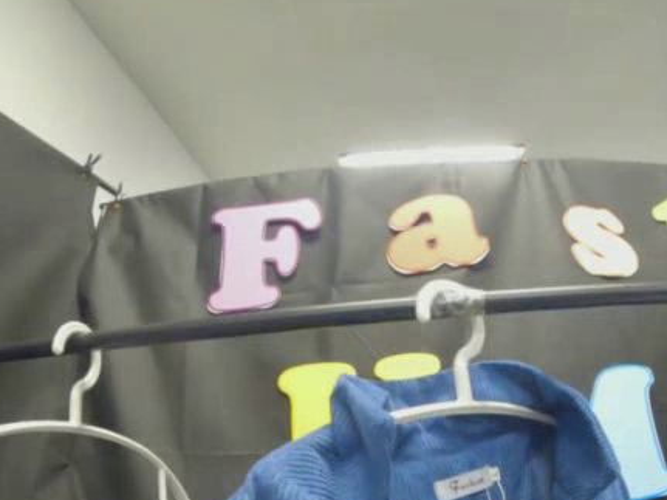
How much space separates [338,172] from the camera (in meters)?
1.355

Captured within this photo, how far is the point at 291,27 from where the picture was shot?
7.153ft

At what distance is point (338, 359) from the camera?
1016 mm

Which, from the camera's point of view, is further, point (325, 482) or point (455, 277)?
point (455, 277)

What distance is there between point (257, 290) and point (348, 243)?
0.254 meters

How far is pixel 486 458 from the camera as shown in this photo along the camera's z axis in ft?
0.987

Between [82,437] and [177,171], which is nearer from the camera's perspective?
[82,437]

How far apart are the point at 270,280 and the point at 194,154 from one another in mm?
2221

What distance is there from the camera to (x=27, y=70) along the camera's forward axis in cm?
156.3

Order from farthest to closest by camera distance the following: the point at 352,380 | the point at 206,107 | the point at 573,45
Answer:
1. the point at 206,107
2. the point at 573,45
3. the point at 352,380

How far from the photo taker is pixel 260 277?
118.5cm

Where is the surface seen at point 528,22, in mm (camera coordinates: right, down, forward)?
(829, -1252, 1942)

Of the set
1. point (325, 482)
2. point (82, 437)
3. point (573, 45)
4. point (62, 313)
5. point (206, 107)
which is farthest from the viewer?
point (206, 107)

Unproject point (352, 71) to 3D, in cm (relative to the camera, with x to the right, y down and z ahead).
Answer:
(7.6, -106.7, 243.9)

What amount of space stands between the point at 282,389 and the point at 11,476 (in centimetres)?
63.9

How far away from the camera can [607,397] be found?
82.8 centimetres

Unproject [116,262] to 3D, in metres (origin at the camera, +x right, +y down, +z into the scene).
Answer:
(-0.595, 0.011, 1.283)

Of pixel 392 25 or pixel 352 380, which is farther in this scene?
pixel 392 25

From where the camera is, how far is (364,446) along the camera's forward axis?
21.5 cm

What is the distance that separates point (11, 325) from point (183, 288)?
443 mm

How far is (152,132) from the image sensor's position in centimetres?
254.7

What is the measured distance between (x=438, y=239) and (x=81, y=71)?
1.849 meters

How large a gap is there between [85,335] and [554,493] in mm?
402
